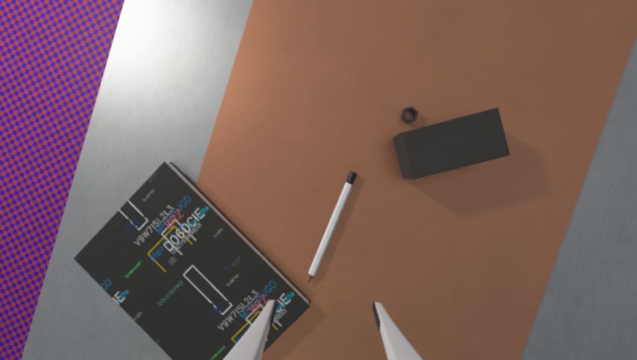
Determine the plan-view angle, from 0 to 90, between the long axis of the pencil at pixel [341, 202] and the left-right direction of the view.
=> 68 deg.
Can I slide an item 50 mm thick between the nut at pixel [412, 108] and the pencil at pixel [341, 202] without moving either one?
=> Yep.
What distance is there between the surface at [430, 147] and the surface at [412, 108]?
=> 59 mm.
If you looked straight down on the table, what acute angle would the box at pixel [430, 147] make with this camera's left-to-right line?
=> 14 deg.
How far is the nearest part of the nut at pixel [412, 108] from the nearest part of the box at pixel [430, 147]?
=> 12 mm.
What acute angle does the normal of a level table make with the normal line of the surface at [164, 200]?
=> 0 deg.
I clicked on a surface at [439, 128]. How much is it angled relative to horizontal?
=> 0 deg.
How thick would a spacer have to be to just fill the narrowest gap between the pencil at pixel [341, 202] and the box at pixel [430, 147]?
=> 49 mm.
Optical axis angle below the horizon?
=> 86 deg.
